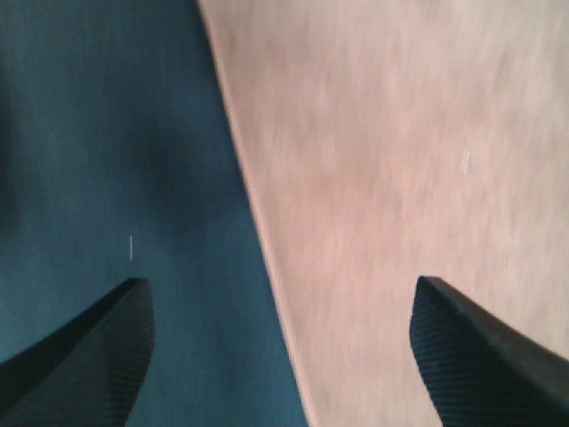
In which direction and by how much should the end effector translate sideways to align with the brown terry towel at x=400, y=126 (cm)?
For the brown terry towel at x=400, y=126: 7.4 centimeters to the right.
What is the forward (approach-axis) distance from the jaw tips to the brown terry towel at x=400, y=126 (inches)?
6.4 inches from the fingertips.
